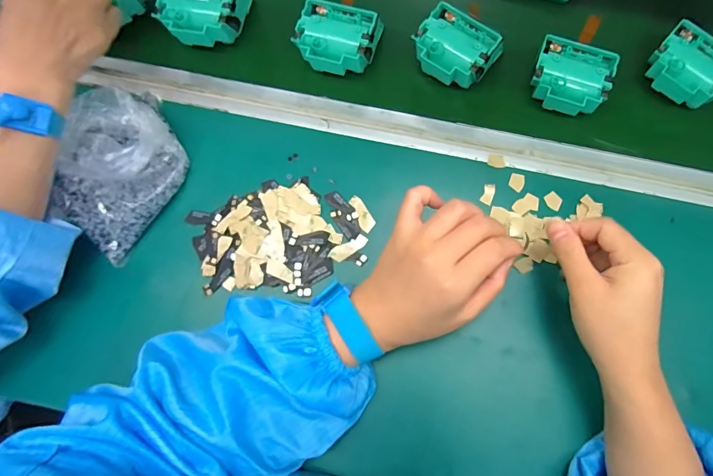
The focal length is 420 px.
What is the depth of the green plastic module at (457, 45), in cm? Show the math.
Opposite edges: (418, 26), (488, 70)
Physical size ~ 8.5 cm
Apparent size = sqrt((488 - 418)**2 + (70 - 26)**2) = 83 px
Depth = focal length * physical size / apparent size = 420 * 8.5 / 83 = 43.0 cm
